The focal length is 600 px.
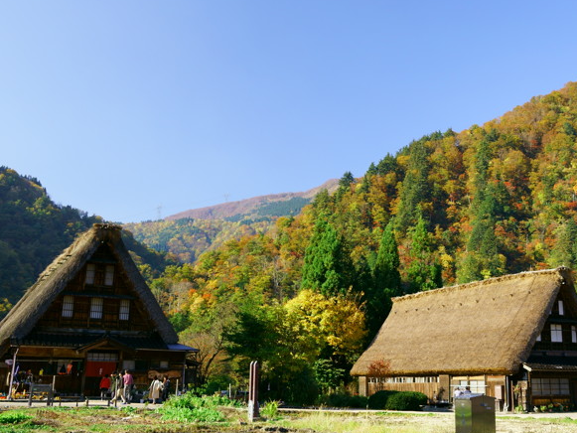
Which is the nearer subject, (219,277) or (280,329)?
(280,329)

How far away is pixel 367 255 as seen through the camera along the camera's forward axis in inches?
3078

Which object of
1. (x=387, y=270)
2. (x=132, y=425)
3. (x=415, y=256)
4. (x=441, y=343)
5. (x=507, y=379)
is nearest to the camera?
(x=132, y=425)

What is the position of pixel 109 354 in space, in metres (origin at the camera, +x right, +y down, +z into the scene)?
(-10.44, 8.14, 36.66)

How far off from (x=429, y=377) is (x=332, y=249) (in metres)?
15.9

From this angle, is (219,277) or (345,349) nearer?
(345,349)

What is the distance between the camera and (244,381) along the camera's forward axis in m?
39.2

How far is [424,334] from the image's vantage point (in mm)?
38582

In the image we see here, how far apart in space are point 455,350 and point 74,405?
65.6ft

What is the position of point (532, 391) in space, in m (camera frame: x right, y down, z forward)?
(12.83, 9.23, 30.27)

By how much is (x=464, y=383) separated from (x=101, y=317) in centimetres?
2278

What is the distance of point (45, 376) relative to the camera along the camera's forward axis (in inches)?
1394

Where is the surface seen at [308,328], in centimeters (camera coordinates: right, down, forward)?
(141, 748, 4000)

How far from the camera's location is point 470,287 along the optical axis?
3998 cm

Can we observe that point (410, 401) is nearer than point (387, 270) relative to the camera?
Yes

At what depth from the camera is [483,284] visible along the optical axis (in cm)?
3928

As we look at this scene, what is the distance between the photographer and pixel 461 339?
34.7 m

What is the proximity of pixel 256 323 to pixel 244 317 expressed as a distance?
725 millimetres

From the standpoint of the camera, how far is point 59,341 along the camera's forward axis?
36533 millimetres

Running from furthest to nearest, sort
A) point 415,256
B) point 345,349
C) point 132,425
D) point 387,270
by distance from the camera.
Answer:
point 415,256 > point 387,270 > point 345,349 > point 132,425

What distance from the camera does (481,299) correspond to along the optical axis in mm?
37817

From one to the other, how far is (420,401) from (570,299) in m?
11.3

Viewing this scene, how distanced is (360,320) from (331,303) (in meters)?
2.78
